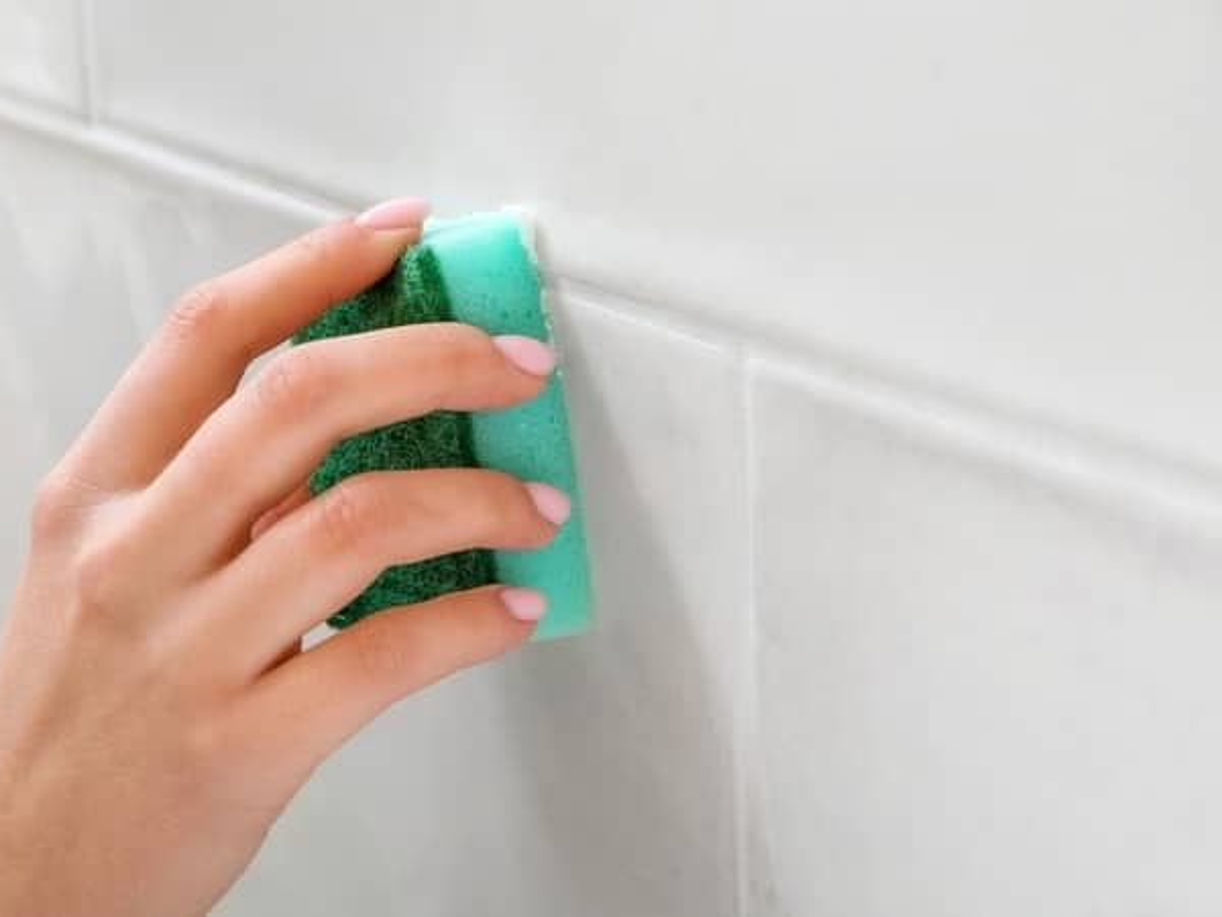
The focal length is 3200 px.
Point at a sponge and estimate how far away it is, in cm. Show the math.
Location: (479, 439)
Opposite edges: (442, 223), (536, 638)
Apparent span = sqrt((536 - 442)**2 + (638 - 223)**2) = 426 px
Actual span ~ 8.3 cm
Distance from the camera = focal length * actual span / apparent span = 3200 * 8.3 / 426 = 62.3 cm
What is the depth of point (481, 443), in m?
0.625
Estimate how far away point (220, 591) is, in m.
0.616
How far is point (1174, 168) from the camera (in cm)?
51.6
